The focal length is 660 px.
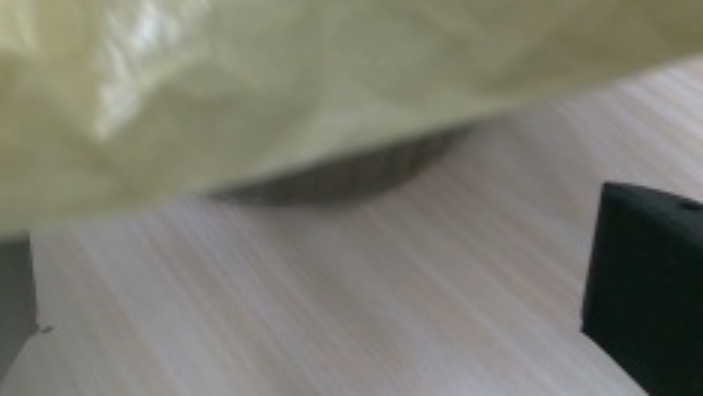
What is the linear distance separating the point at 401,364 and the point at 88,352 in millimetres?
91

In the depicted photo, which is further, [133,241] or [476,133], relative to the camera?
[476,133]

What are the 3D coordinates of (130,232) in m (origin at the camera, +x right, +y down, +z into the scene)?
(-0.072, 0.011, 0.204)

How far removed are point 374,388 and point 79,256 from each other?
0.099 meters

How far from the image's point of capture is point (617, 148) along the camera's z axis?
0.236 m

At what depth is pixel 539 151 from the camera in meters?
0.232

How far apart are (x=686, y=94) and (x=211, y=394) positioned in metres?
0.194

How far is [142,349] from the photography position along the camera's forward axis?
0.614ft

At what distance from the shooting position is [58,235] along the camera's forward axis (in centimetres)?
20.1

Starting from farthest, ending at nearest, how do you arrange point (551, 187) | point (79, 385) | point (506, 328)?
point (551, 187), point (506, 328), point (79, 385)

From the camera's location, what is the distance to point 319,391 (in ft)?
0.613

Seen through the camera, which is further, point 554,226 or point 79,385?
point 554,226

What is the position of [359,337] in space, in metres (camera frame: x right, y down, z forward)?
(0.001, 0.041, 0.195)

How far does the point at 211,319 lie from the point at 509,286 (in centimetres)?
9.0

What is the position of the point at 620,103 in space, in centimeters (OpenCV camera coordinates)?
(9.3, -3.4, 24.5)

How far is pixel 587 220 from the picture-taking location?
0.725 feet

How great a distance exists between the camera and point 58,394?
0.585 feet

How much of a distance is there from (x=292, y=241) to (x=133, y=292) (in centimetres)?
5.2

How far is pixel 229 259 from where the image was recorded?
203mm

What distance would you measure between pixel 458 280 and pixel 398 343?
0.091ft

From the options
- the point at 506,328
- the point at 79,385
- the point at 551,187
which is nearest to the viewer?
the point at 79,385

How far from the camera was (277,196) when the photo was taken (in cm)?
21.3

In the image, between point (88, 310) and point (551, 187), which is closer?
point (88, 310)
